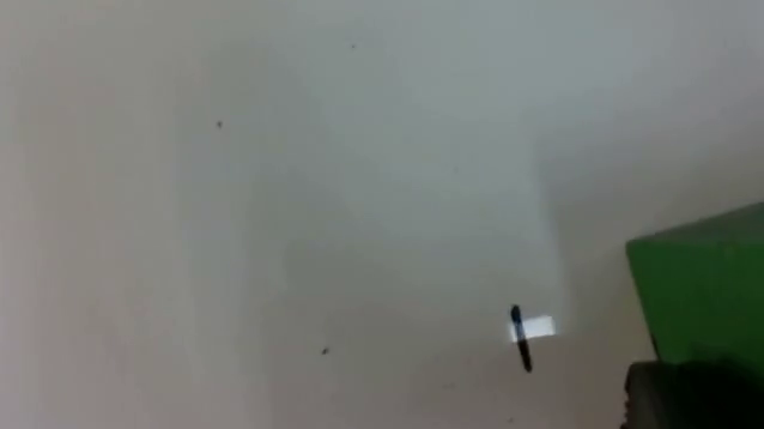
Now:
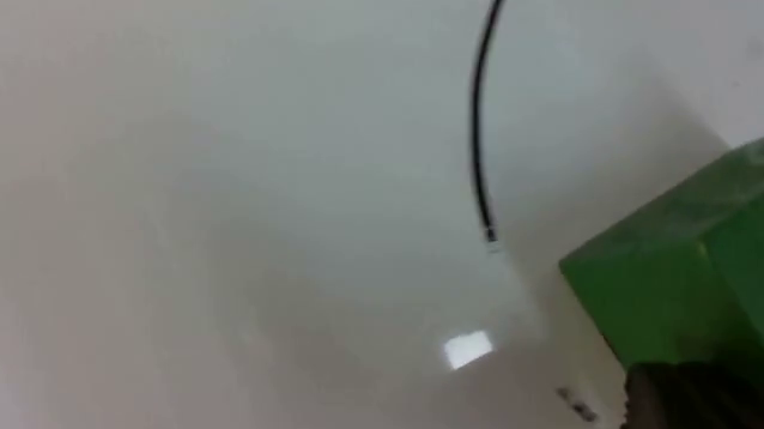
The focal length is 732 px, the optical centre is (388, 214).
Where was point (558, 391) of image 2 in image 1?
out of view
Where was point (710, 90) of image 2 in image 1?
out of view
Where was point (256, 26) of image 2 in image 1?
out of view
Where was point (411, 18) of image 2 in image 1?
out of view
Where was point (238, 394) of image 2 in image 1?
out of view
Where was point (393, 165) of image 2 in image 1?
out of view
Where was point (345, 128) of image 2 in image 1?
out of view
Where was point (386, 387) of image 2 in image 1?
out of view
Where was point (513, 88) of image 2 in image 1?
out of view
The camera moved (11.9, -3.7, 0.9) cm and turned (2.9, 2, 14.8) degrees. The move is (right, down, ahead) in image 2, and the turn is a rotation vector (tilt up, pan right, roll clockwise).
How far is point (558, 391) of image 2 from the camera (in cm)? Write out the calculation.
Same point in image 1: out of view, so can't triangulate
Depth ≈ 15.3 cm
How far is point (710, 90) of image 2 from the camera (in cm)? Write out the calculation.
Same point in image 1: out of view, so can't triangulate
Depth ≈ 16.9 cm
